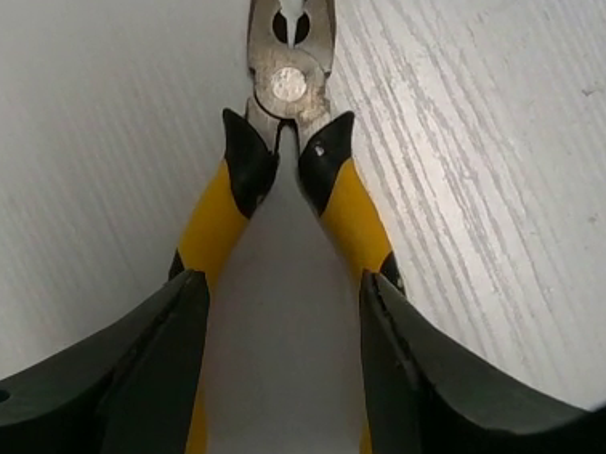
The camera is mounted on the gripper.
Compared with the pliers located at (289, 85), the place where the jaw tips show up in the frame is lower.
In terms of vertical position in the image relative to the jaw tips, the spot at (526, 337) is further down.
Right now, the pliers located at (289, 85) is 5 centimetres from the gripper tips.
